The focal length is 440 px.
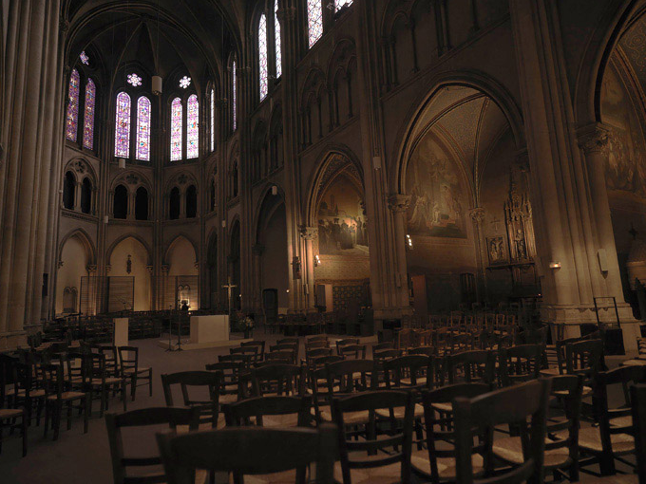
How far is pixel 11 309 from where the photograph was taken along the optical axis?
947 centimetres

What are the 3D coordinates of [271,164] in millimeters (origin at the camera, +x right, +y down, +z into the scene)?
(-2858, -4293, 24359)

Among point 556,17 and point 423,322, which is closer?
point 556,17

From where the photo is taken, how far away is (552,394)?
12.0ft

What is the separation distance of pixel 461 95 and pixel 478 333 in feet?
33.5

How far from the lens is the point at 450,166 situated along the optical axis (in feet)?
71.5

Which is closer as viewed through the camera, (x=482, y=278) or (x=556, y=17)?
(x=556, y=17)

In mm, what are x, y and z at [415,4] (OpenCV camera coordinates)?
(3195, -8196, 15022)

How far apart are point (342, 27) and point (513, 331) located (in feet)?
47.9

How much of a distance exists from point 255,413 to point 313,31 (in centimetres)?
2191

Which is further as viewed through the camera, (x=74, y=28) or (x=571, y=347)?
(x=74, y=28)

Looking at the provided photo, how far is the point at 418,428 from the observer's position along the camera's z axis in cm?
374

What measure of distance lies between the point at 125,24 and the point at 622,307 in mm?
33158

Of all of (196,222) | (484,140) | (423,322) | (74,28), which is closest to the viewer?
(423,322)

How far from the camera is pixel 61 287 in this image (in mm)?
27970

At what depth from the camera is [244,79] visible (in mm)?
26611

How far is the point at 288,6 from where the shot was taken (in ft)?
71.0

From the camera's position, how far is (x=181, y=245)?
3317 cm

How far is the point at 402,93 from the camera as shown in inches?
607

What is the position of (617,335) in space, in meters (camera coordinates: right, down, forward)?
(6.06, 1.93, 8.98)

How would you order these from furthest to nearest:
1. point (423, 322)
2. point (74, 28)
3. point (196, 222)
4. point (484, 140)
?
point (196, 222), point (74, 28), point (484, 140), point (423, 322)

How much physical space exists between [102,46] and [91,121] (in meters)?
5.40

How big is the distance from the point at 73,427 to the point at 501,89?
39.4ft
